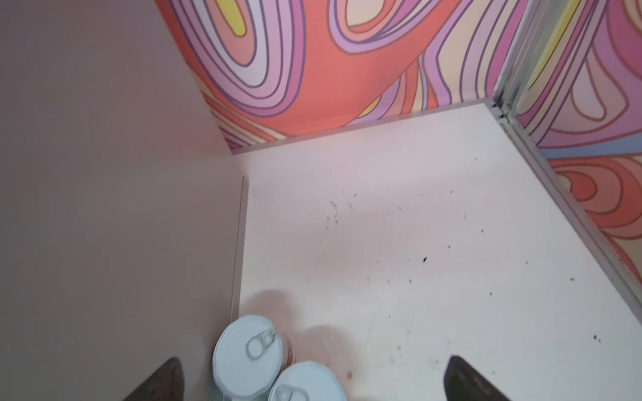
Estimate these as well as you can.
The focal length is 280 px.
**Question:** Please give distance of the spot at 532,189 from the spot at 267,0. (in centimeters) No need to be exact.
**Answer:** 46 cm or so.

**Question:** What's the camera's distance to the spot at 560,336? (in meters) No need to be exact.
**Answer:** That's 0.31 m.

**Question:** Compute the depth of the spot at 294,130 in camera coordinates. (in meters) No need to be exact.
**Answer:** About 0.57 m.

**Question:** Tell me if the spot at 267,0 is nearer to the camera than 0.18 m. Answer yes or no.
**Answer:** No.

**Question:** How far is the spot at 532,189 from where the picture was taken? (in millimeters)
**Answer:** That's 414 mm.

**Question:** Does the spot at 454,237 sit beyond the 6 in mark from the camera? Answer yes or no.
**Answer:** Yes.

